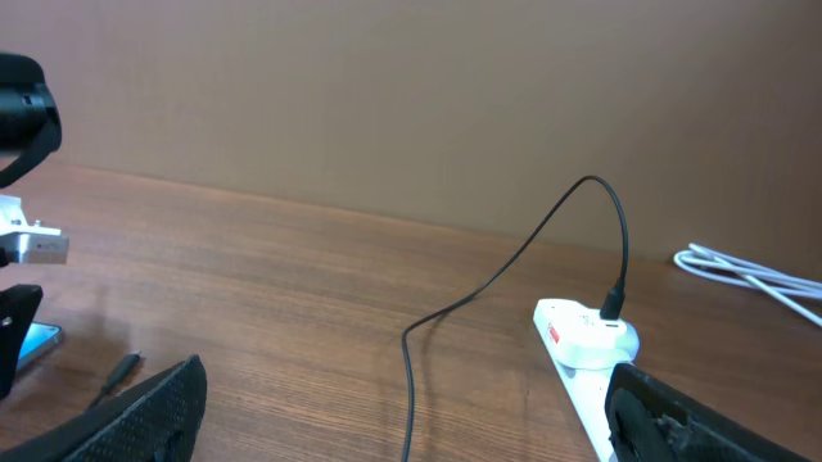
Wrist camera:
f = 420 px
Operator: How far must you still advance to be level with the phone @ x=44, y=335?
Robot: Something like 19.1 centimetres.
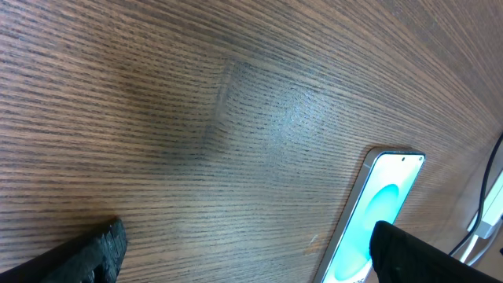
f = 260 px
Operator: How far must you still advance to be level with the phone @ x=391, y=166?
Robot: Something like 8.3 centimetres.
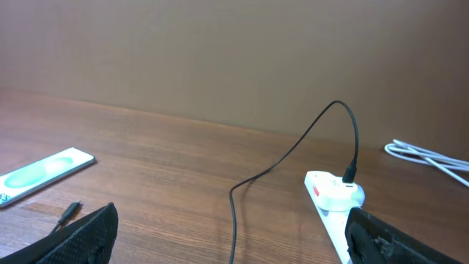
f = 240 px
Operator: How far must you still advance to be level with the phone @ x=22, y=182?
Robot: Something like 21.3 centimetres.
